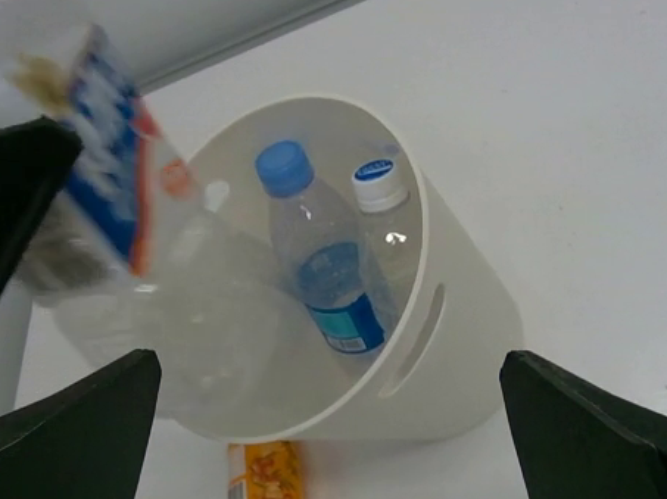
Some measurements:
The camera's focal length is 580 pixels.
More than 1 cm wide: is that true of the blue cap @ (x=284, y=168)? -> yes
